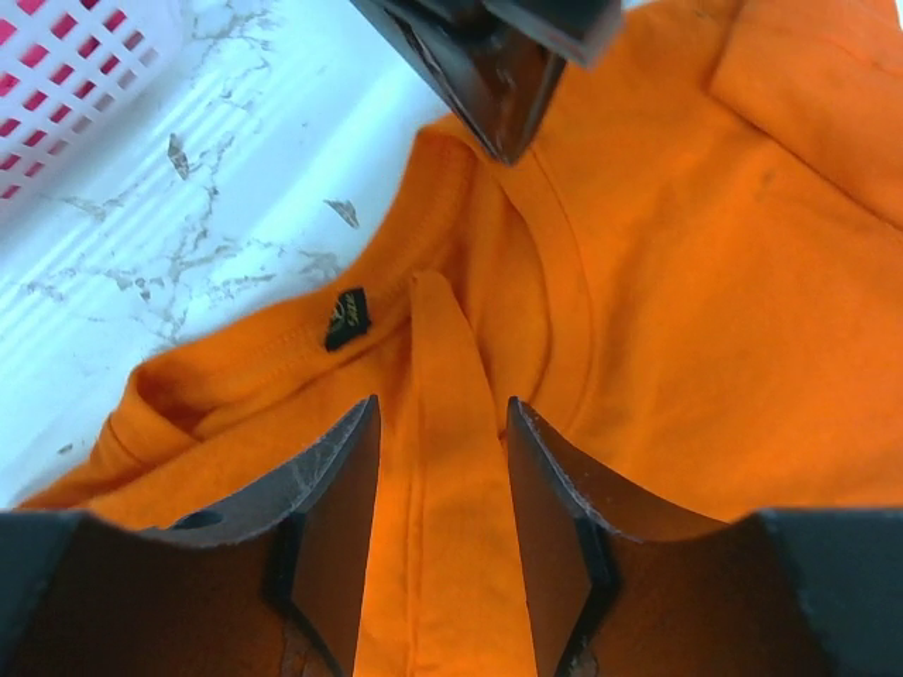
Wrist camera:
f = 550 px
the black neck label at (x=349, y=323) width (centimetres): 1.3
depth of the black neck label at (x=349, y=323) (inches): 6.9
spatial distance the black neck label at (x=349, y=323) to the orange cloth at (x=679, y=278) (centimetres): 11.6
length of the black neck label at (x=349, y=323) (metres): 0.020
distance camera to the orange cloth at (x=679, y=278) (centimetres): 19.5
